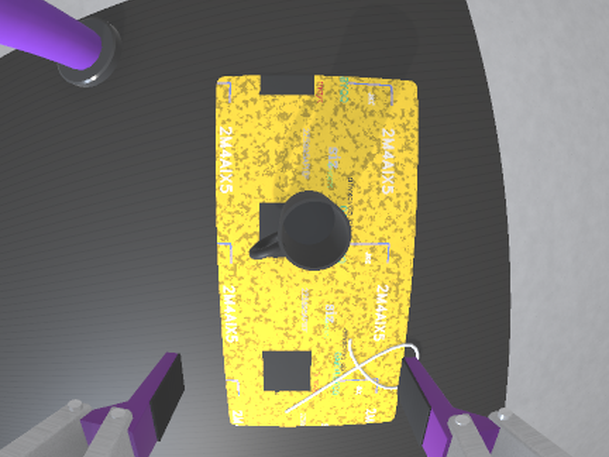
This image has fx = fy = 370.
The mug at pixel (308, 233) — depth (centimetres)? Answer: 42.7 centimeters.
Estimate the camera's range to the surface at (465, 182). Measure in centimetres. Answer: 43.1 centimeters.
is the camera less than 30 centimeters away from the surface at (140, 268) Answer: No.
